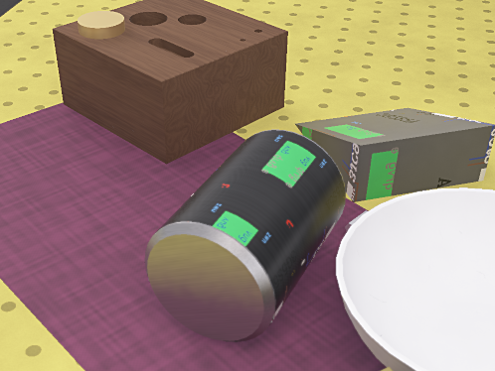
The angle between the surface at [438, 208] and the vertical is 21°.
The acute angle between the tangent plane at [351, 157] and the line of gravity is 0°.
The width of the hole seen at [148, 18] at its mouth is 30 mm.
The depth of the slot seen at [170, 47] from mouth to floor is 7 mm.
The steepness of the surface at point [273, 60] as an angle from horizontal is 90°.
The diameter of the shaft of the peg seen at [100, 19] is 35 mm.
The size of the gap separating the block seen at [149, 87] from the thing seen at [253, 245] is 82 mm.
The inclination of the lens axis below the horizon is 33°.
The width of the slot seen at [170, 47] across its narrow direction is 12 mm.
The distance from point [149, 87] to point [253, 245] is 201 mm.
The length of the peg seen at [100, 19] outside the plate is 9 mm.
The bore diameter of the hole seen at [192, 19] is 23 mm.
